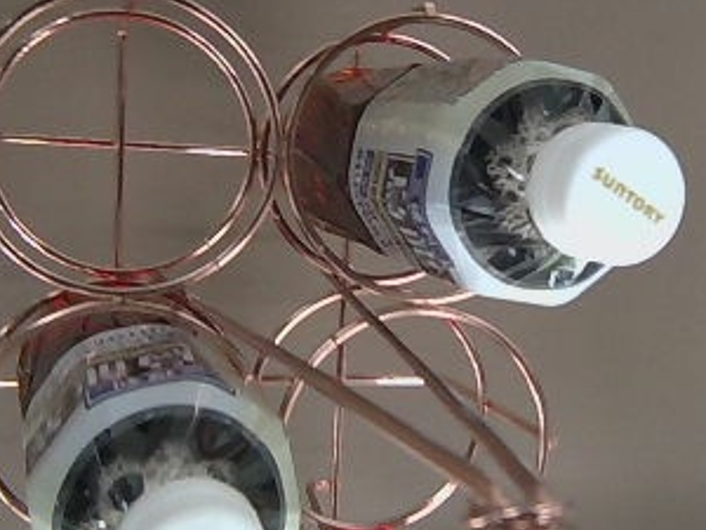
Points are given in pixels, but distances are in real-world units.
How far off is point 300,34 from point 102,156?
104 millimetres

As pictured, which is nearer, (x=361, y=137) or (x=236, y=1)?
(x=361, y=137)

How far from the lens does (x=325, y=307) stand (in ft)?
1.674

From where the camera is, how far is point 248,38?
0.495 meters

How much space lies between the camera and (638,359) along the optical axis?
0.551 meters

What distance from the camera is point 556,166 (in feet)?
0.861

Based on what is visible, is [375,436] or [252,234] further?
[375,436]

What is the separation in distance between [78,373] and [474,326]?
245mm

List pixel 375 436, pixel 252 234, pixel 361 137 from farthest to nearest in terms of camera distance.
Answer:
1. pixel 375 436
2. pixel 252 234
3. pixel 361 137

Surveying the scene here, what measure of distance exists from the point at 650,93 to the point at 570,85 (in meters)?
0.276

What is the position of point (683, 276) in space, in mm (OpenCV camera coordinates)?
(170, 6, 553)

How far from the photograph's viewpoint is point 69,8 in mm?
477

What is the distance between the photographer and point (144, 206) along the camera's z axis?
19.34 inches

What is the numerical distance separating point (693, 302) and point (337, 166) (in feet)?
0.829

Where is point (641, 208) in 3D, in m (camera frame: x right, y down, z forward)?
(0.070, -0.014, 0.260)

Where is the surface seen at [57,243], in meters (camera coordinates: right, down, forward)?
(-0.127, -0.009, 0.484)

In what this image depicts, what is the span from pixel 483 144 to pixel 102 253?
250 millimetres

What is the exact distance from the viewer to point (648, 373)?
0.553 metres

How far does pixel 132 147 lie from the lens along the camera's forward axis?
485 mm

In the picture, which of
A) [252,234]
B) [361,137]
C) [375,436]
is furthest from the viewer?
[375,436]

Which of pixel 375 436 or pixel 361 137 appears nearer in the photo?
pixel 361 137

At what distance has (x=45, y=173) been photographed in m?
0.481

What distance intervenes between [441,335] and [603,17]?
0.579 feet
